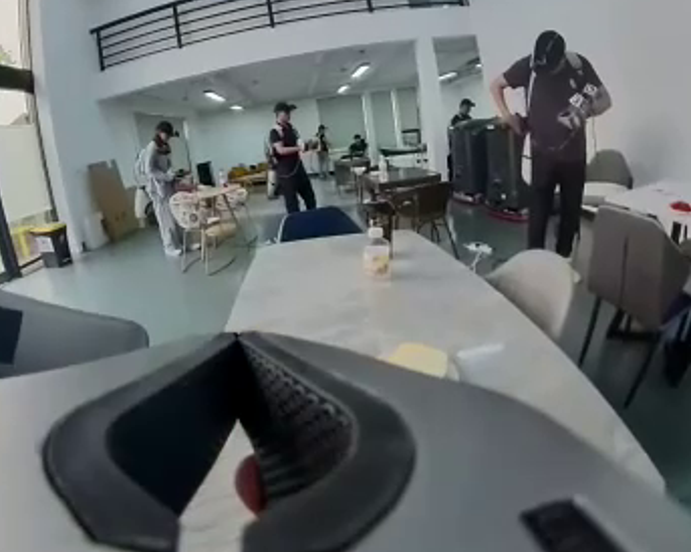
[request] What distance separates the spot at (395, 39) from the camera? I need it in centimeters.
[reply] 355.5 cm
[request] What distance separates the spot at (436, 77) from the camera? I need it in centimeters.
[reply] 386.5 cm
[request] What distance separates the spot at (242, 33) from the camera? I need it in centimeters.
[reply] 319.7 cm
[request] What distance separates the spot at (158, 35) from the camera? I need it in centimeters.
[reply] 304.3 cm
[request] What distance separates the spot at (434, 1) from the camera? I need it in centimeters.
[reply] 351.7 cm
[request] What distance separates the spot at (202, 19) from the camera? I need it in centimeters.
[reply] 306.3 cm
